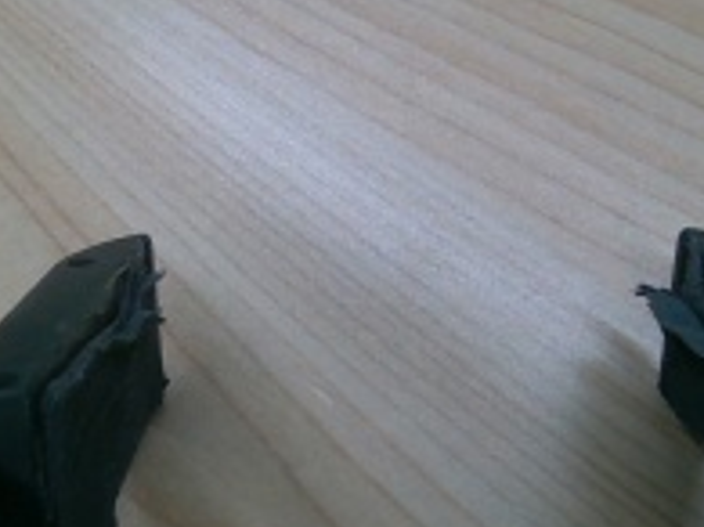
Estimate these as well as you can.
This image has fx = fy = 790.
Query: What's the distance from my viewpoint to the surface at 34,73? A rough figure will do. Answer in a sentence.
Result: The surface at 34,73 has a depth from the camera of 13 centimeters.
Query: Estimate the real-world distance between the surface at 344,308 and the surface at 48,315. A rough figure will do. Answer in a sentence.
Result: A straight line from the surface at 344,308 to the surface at 48,315 would be 5 centimeters long.
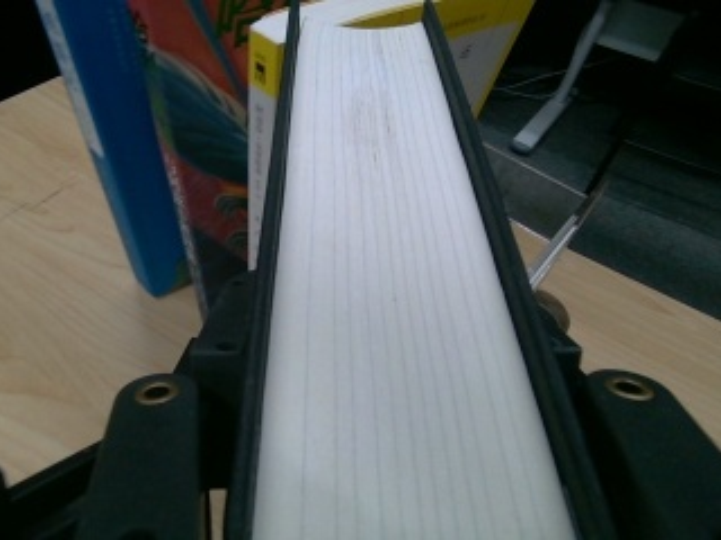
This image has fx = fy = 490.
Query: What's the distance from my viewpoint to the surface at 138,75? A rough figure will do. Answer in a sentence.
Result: The surface at 138,75 has a depth from the camera of 24 centimeters.
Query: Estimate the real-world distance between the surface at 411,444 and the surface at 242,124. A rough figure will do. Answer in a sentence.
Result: A straight line from the surface at 411,444 to the surface at 242,124 would be 20 centimeters long.
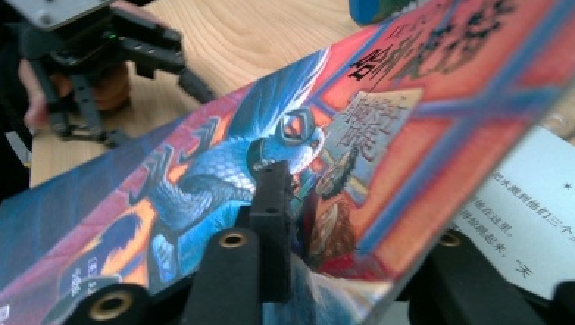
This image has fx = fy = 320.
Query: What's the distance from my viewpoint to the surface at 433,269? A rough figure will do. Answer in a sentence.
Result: The surface at 433,269 has a depth from the camera of 6 centimeters.
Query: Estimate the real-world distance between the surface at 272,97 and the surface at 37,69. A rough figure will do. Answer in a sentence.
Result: A straight line from the surface at 272,97 to the surface at 37,69 would be 18 centimeters long.
